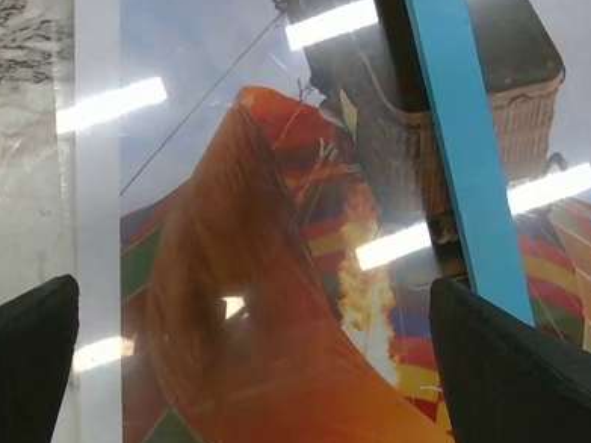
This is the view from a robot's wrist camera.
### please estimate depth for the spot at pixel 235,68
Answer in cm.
22.8cm

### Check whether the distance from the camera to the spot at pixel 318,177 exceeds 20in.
no

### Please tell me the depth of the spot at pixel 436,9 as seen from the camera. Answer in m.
0.220m

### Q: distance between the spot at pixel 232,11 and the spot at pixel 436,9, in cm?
7.7cm

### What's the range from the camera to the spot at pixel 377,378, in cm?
25.3cm

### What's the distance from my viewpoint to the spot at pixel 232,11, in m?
0.225m

